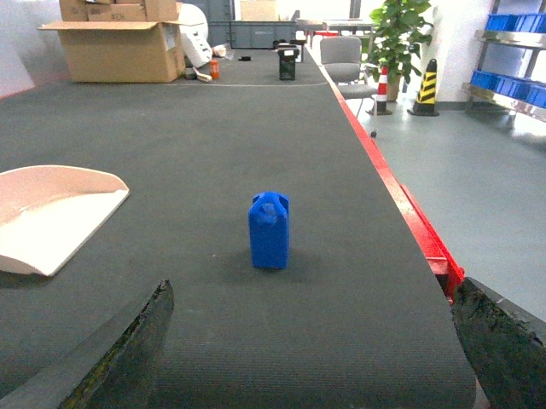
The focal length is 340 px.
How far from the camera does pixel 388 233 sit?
1.651ft

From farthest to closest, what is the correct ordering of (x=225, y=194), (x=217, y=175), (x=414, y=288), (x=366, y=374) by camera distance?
(x=217, y=175), (x=225, y=194), (x=414, y=288), (x=366, y=374)

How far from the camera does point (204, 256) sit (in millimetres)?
456

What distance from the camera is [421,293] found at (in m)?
0.40

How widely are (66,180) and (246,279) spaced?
0.40m

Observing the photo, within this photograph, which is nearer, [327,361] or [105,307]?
[327,361]

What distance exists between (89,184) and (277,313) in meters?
0.44

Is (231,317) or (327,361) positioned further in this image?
(231,317)

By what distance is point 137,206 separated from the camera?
0.58 metres

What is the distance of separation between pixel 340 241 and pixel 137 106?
38.64 inches

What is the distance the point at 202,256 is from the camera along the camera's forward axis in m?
0.46

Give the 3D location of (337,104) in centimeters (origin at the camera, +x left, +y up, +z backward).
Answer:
(-21.5, 37.3, -119.8)

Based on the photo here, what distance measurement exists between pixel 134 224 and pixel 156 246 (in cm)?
8.1

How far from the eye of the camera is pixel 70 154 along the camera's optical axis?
2.609ft

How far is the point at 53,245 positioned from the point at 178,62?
1.44m

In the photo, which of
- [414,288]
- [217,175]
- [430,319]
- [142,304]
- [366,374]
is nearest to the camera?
[142,304]

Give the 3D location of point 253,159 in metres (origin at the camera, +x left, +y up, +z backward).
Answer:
(0.054, 0.111, -0.766)

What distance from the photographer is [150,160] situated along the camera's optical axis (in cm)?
76.1

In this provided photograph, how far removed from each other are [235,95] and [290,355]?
1.18 metres

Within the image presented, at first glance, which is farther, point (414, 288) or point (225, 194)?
point (225, 194)

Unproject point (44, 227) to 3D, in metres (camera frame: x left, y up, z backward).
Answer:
(0.361, -0.029, -0.516)

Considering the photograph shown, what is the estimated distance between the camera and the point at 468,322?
0.295ft

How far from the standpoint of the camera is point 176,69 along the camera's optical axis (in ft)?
5.36
